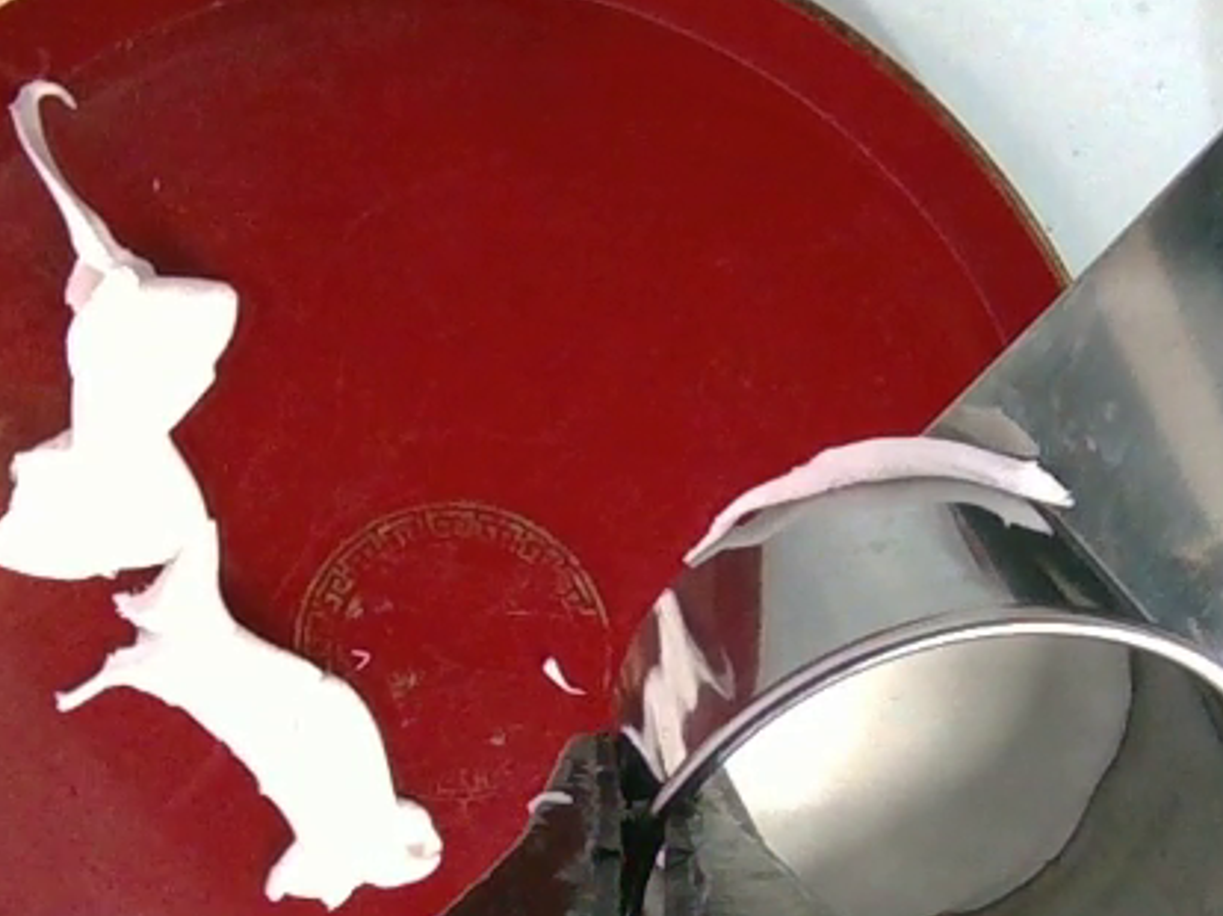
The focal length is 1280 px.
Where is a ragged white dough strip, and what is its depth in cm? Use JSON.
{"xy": [279, 710], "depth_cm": 27.8}
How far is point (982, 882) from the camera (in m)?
0.154
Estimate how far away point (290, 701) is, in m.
0.278
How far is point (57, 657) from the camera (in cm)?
27.9
